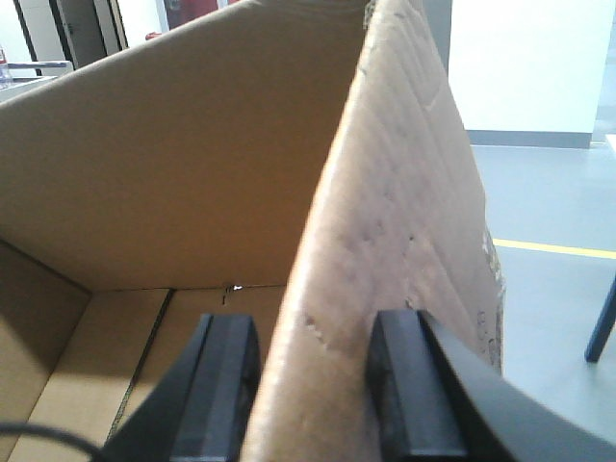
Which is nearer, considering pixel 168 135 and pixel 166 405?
pixel 166 405

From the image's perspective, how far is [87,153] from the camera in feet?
0.928

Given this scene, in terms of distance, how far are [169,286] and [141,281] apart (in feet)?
0.081

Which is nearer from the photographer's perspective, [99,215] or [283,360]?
[283,360]

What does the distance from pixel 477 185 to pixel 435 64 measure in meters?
0.073

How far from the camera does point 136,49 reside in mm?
227

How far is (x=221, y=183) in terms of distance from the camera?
29.2cm

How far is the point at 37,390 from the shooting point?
40.0cm

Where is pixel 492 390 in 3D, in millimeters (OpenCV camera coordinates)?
(30, 28, 75)

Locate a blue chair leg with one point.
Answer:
(601,332)

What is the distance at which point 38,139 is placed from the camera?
0.282 m

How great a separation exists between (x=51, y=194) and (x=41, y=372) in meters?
0.175

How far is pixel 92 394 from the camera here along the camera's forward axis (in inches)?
15.36

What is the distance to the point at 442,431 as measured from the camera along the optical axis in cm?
7.5

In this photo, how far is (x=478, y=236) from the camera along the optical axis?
0.748 feet

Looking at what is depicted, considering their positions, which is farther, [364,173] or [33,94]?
[33,94]

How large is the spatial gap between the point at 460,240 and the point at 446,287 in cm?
3.1

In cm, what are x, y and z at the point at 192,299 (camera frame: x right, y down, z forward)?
(-9.6, 7.2, 40.4)
